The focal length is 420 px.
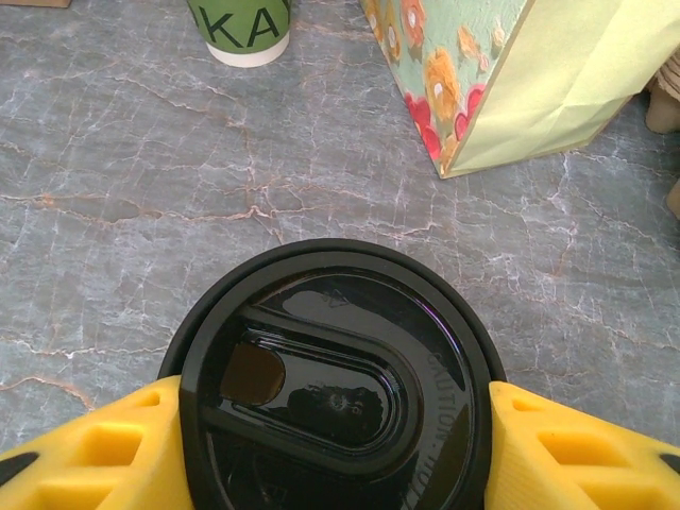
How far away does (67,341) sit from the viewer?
21.3 cm

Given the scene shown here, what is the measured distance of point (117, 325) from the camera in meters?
0.218

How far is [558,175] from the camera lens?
0.878 feet

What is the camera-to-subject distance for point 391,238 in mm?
245

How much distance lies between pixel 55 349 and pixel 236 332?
0.542ft

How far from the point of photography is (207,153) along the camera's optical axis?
0.864 ft

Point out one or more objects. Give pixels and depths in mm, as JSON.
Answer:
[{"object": "takeout coffee", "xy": [335, 356], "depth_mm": 105}, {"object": "bench", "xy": [129, 159], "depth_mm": 259}, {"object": "paper bag", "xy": [499, 74], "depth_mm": 186}]

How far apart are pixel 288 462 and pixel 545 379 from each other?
6.74 inches

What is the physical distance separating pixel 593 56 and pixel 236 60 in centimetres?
21.7

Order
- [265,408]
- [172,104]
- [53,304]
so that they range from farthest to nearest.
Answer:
[172,104] > [53,304] > [265,408]

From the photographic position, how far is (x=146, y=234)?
239mm

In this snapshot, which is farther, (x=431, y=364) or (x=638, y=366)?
(x=638, y=366)

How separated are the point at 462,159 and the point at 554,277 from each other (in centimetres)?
8.7

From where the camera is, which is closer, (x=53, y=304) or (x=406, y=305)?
(x=406, y=305)

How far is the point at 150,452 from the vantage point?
0.064 m

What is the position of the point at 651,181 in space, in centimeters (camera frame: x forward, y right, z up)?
(26.9, 20.1, 4.6)

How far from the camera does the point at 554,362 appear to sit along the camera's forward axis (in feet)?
0.721

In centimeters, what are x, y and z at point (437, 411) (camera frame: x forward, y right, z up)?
(9.6, 2.2, -3.7)
